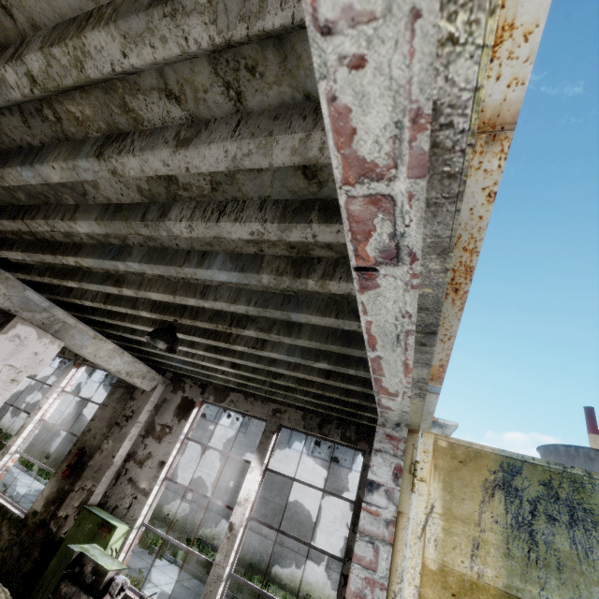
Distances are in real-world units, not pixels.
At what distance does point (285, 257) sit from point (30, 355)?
15.4ft

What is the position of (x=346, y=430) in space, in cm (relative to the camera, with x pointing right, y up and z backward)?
(86, -240, -547)

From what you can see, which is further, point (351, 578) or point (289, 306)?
point (289, 306)

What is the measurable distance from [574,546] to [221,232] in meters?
2.81

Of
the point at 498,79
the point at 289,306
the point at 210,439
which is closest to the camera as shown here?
the point at 498,79

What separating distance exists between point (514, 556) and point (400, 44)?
8.11 ft

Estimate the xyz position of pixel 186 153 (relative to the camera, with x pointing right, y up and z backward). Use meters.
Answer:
(-0.63, 0.81, -1.67)

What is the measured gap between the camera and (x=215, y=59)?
4.54 ft

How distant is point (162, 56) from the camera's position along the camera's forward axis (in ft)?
4.22

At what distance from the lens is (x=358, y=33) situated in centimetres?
54

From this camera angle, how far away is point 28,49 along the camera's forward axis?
152cm

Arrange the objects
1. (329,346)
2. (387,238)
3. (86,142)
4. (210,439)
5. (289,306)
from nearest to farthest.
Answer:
(387,238) → (86,142) → (289,306) → (329,346) → (210,439)

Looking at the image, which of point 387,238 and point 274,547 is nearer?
point 387,238

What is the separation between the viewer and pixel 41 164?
2.18 meters

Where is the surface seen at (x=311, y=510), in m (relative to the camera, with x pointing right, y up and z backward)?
(0.52, -9.36, -13.28)

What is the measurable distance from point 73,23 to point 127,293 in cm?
286

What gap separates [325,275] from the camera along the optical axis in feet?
7.24

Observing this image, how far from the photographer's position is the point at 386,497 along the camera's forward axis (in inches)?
82.4

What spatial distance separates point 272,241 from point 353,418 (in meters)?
3.91

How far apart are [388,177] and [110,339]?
701 centimetres

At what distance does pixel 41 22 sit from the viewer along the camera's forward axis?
4.95 ft

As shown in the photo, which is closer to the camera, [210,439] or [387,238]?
[387,238]

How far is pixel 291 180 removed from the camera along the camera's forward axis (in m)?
1.79
